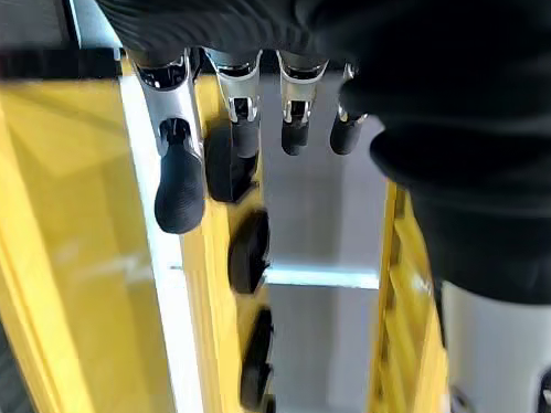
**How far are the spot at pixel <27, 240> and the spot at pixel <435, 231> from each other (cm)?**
roughly 70.6 centimetres

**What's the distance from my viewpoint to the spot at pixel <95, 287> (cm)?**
77.9 centimetres, roughly.

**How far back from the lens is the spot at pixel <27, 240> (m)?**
Estimated at 0.591 metres.

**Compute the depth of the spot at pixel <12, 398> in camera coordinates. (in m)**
Its depth is about 0.784 metres.

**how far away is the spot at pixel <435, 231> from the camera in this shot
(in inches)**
Estimated at 2.4 inches.

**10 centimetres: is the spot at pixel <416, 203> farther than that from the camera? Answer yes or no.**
No

